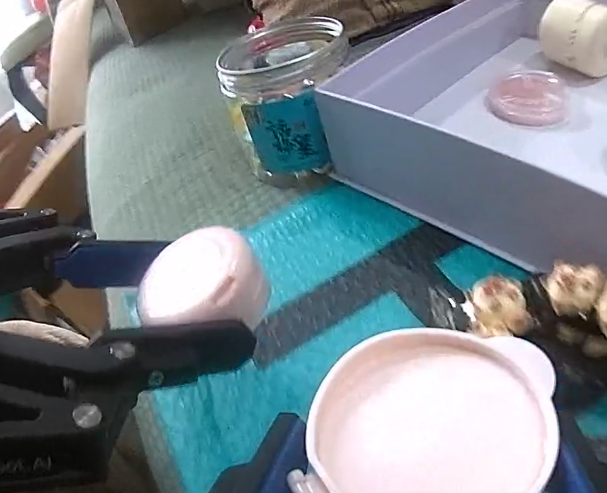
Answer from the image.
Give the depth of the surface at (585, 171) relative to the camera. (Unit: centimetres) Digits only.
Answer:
21.4
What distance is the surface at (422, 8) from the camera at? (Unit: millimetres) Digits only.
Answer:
389
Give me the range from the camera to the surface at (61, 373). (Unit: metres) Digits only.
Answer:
0.104
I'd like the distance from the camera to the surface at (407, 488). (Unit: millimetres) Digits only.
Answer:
90
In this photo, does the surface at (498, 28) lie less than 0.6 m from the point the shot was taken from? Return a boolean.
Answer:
True
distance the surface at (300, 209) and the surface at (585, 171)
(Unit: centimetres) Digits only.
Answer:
15.3
